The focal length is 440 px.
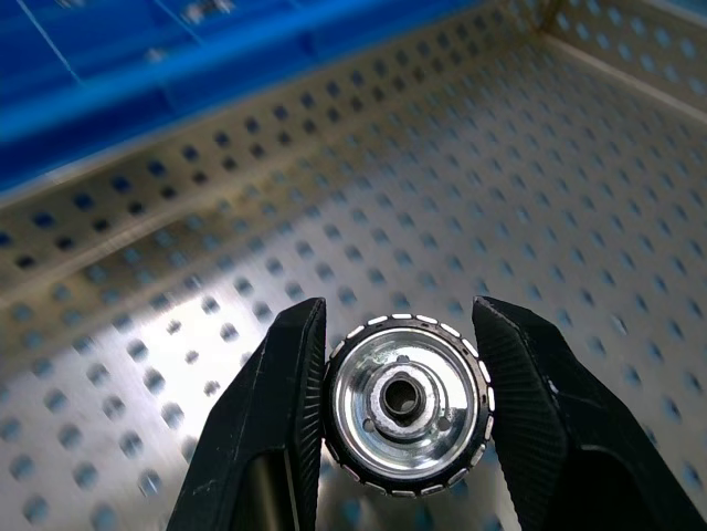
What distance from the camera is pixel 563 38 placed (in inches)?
10.96

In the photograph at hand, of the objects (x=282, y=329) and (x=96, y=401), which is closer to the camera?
(x=282, y=329)

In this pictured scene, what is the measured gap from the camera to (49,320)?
16.0 cm

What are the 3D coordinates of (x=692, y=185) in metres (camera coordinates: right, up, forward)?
(0.169, 0.039, 0.207)

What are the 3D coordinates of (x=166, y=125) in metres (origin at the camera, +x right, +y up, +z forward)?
(-0.077, 0.060, 0.187)

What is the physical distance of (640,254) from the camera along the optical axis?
0.601ft

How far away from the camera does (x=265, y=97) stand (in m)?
0.21

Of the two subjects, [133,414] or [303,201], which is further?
[303,201]

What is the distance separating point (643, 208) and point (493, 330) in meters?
0.16

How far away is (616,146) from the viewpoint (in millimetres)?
223

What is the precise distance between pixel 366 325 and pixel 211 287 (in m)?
0.10

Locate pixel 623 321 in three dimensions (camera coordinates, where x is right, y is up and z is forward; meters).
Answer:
(0.108, -0.022, 0.165)

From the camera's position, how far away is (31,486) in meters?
0.13

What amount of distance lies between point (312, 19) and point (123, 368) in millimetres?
167

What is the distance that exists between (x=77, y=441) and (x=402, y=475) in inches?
4.36

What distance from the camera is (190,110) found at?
0.621 ft

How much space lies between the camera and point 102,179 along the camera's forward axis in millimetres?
180

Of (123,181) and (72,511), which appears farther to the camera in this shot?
(123,181)

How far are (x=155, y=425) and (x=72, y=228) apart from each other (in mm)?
92

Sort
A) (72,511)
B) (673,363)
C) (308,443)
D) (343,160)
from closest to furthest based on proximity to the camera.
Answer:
(308,443), (72,511), (673,363), (343,160)

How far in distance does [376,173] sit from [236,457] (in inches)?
6.54

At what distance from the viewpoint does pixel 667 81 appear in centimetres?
24.9

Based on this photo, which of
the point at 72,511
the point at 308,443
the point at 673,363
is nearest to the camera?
the point at 308,443
